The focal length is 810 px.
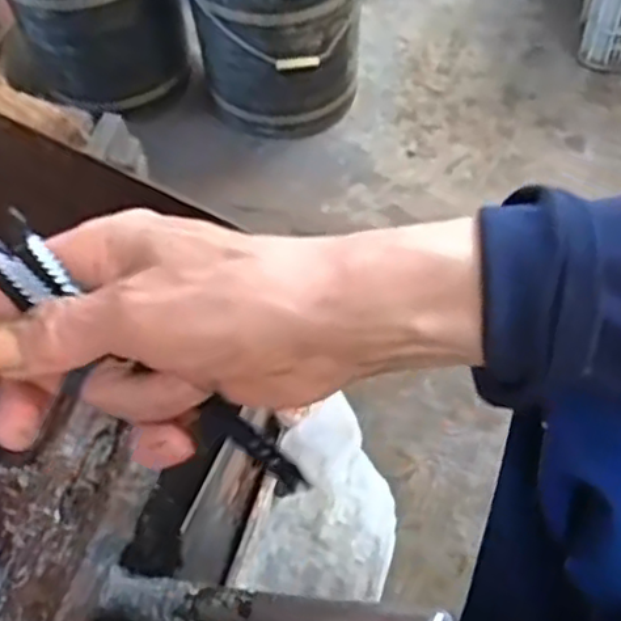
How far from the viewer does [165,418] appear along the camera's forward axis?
1.004 ft

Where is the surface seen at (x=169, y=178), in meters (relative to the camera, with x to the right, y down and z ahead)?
(-0.319, -0.281, 1.977)

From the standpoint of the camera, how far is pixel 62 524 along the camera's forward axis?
1.269 ft

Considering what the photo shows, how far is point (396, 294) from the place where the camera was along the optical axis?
27.6 centimetres

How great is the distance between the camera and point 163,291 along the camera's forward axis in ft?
0.894

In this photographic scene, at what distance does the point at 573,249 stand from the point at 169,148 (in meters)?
1.748

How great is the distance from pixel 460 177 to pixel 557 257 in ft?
4.979

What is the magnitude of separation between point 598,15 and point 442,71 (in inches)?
13.47

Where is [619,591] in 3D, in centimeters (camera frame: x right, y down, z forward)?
(13.7, 12.5, 33.9)

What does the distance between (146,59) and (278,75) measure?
0.292 m

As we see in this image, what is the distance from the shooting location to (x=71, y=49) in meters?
1.723

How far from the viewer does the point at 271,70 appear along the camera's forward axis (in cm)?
168.1

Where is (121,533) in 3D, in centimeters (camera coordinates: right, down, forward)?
(-9.0, 10.8, 37.9)

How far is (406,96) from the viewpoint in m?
1.912

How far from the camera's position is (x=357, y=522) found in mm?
586

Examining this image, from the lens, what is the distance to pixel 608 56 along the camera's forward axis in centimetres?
188.4
